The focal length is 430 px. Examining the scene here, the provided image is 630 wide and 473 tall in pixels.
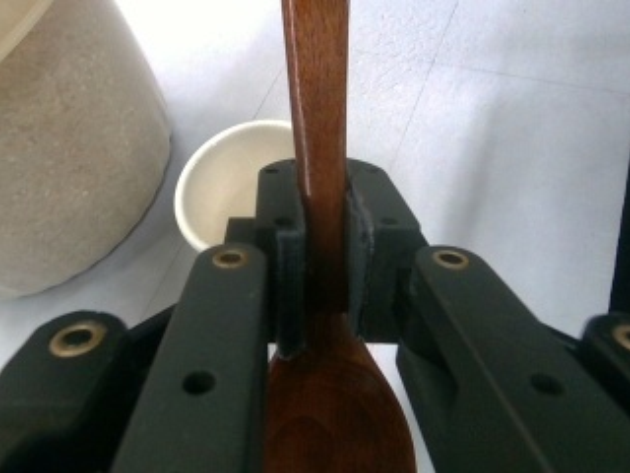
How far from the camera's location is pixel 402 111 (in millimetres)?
253

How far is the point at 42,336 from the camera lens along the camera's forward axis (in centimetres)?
6.2

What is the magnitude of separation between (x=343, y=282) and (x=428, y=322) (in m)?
0.031

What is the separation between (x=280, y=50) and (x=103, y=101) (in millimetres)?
151

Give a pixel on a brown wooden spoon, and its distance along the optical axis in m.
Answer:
(317, 127), 0.089 m

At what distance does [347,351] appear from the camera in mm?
101

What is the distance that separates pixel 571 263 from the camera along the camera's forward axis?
20.1cm

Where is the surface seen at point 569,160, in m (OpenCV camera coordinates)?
(0.129, -0.039, 0.225)

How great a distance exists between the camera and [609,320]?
0.070 meters

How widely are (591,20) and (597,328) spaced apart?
272 mm

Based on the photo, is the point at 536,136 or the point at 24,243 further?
the point at 536,136

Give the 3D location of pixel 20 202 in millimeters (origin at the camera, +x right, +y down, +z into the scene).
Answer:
(-116, -14, 160)

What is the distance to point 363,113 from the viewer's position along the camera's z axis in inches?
10.09

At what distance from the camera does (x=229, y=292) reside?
0.070 metres

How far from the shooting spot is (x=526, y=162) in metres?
0.227

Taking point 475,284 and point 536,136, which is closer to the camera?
point 475,284

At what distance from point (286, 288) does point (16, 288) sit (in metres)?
0.180

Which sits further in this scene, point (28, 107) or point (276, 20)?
point (276, 20)
